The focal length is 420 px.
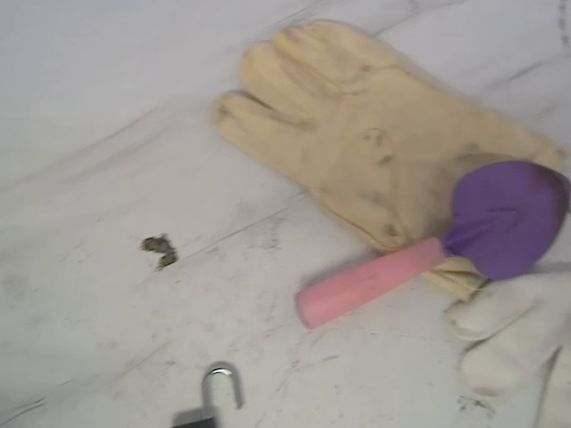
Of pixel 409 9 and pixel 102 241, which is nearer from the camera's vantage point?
pixel 102 241

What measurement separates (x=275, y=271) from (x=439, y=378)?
5.11 inches

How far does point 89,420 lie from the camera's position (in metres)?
0.287

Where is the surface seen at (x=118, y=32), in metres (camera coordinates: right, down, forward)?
(-0.158, -0.159, 0.400)

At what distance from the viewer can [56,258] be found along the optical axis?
331 mm

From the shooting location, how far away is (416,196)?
0.310m

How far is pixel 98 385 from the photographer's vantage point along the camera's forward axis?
0.969 ft

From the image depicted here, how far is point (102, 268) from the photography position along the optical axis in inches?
12.79

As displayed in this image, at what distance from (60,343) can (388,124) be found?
0.295 m

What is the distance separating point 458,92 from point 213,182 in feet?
0.674

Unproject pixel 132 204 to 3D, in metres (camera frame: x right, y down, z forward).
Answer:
(-0.125, -0.006, 0.340)

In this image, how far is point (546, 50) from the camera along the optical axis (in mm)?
349

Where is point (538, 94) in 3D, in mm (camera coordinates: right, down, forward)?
(195, -85, 337)

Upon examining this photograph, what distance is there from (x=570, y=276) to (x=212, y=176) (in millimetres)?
260

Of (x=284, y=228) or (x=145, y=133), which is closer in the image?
(x=284, y=228)

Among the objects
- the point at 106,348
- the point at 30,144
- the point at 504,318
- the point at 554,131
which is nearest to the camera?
the point at 504,318

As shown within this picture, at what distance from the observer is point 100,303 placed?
315mm

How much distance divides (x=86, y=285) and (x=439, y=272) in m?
0.262

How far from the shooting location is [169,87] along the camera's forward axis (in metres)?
0.374

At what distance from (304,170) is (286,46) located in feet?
0.338

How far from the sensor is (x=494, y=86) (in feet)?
1.125

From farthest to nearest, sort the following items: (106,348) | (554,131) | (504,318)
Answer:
1. (554,131)
2. (106,348)
3. (504,318)

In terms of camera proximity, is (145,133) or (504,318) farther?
(145,133)
